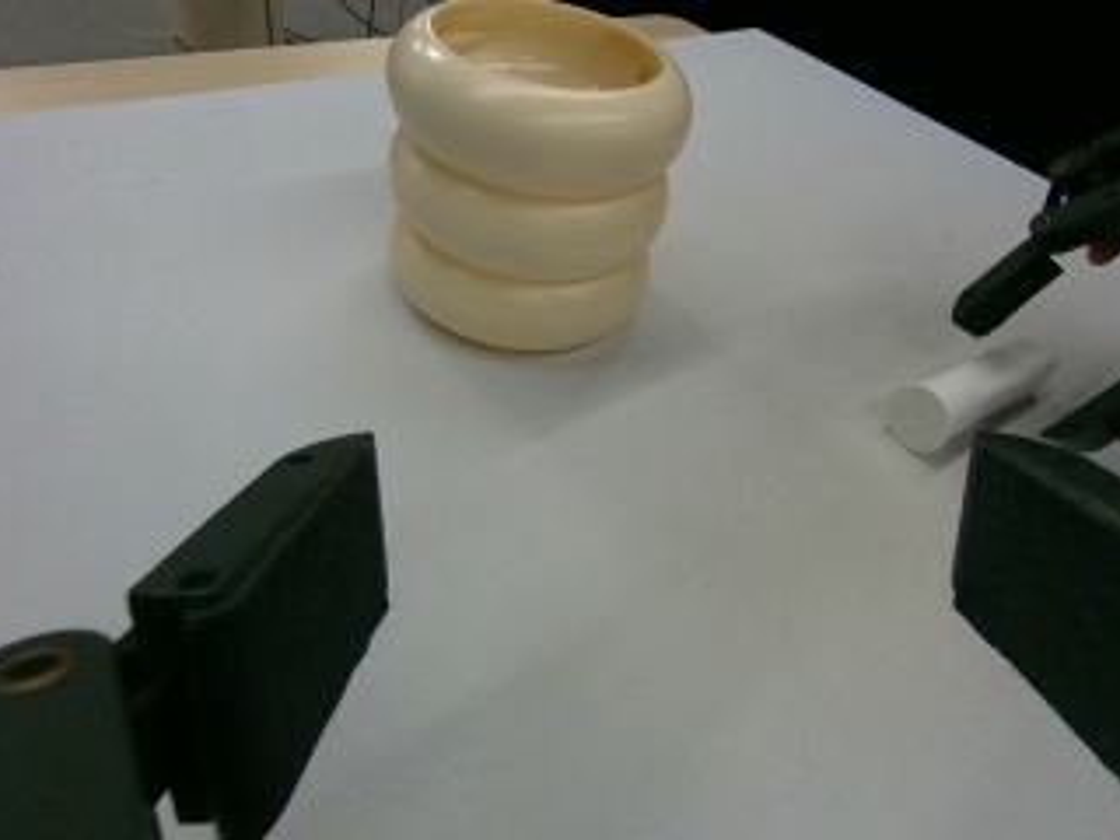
Operator: Distance of the small white plastic cylinder at x=939, y=407 from the lens? (Unit: inches) Just the number.
Robot: 11.3
Operator: Estimate how far from the lens the cream ribbed container at x=537, y=92 is. (Unit: inches) Just the number.
Robot: 9.0
Operator: With the gripper opened to 0.4 inches, will the small white plastic cylinder at x=939, y=407 fit between the fingers? Answer yes or no.
Robot: no
